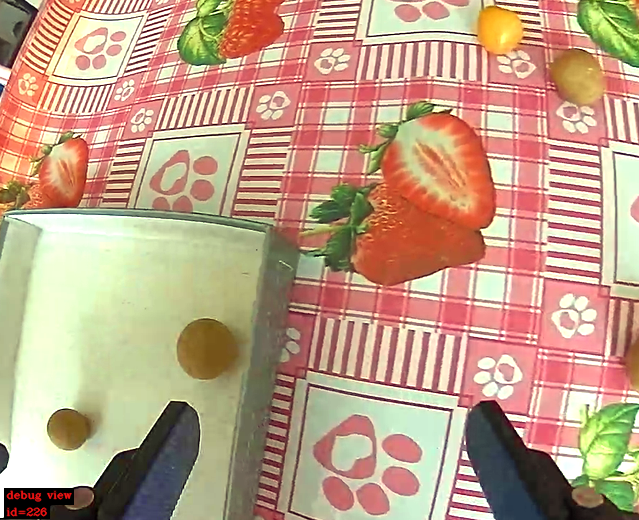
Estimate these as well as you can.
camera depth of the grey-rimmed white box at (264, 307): 17 centimetres
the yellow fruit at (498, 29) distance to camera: 17 centimetres
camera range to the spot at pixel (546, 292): 16 centimetres
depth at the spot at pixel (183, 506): 19 centimetres
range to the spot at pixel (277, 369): 19 centimetres
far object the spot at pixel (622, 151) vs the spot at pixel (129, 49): the spot at pixel (129, 49)
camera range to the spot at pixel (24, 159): 27 centimetres
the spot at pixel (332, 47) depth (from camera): 22 centimetres
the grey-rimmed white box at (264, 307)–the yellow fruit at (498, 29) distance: 16 centimetres
